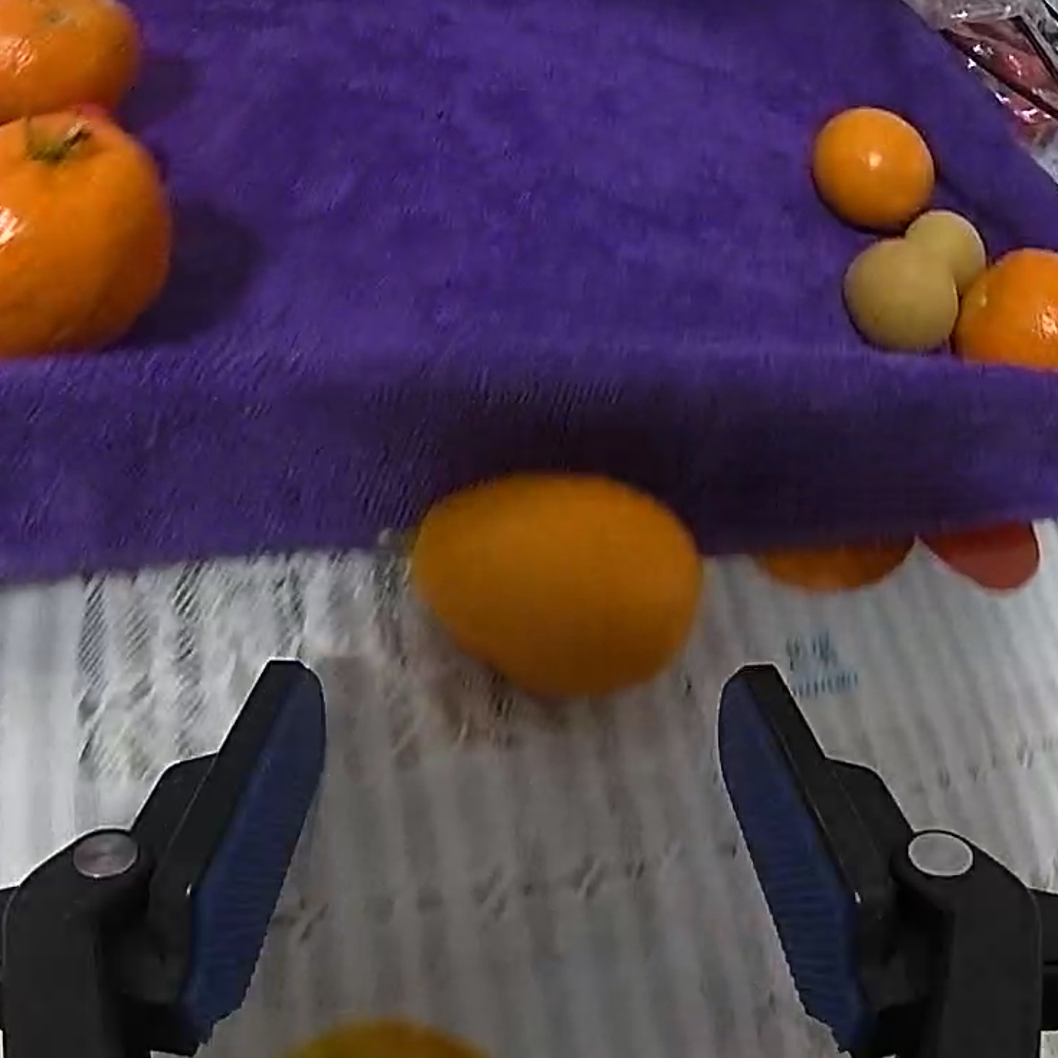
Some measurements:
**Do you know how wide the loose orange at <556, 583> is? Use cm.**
4.2 centimeters

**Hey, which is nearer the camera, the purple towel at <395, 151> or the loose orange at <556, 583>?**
the loose orange

